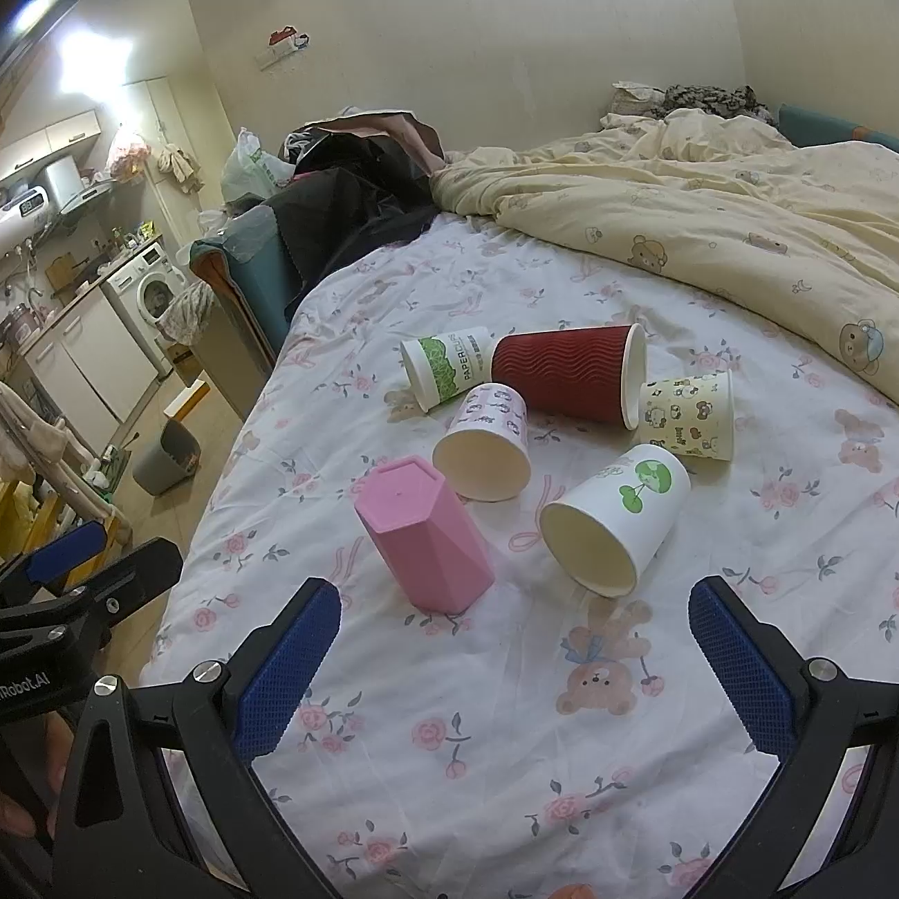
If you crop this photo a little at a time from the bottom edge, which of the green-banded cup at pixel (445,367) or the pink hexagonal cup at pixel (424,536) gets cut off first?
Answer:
the pink hexagonal cup
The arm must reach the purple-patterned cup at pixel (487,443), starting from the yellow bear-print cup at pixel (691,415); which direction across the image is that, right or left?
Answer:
left
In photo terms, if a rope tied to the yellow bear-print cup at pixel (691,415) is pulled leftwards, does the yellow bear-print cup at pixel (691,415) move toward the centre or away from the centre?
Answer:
toward the centre
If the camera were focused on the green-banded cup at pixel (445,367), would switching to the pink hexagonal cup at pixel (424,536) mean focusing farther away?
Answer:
no
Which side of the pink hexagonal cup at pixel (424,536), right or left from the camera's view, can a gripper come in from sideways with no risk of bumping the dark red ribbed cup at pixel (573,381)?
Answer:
left
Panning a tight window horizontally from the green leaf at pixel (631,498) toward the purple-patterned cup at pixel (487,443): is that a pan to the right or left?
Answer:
left
